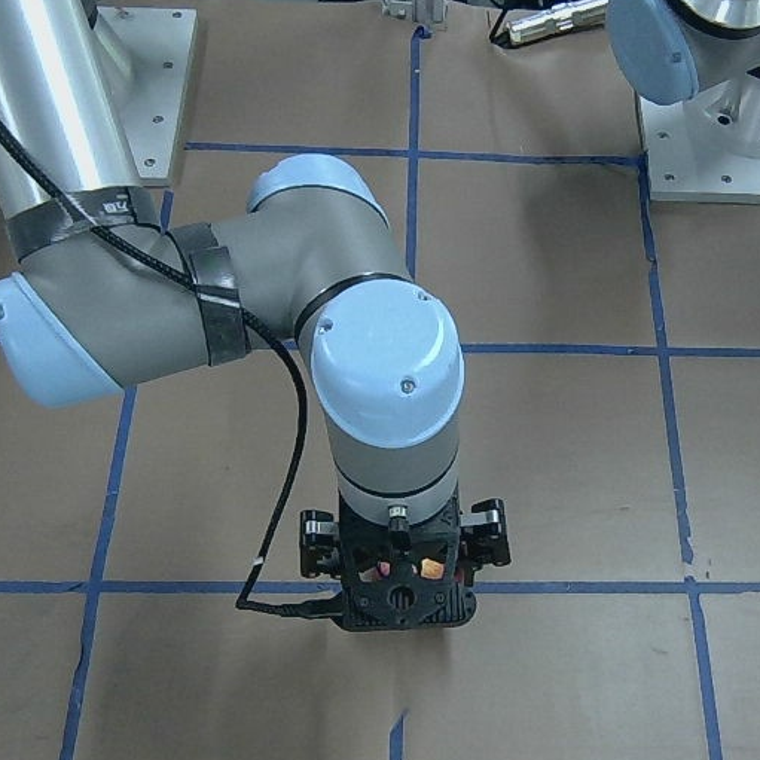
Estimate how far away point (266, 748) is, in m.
0.783
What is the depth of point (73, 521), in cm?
86.8
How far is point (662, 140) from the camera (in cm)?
109.8
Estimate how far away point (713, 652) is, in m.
0.834
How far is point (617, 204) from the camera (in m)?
1.068
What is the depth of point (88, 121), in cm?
55.1
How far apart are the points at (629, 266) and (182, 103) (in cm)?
50.6
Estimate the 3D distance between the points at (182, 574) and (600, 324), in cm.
44.4
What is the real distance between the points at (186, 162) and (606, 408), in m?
0.506
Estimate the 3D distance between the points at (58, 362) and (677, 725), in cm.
52.6
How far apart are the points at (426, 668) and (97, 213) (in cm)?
44.0
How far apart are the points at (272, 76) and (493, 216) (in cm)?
31.2
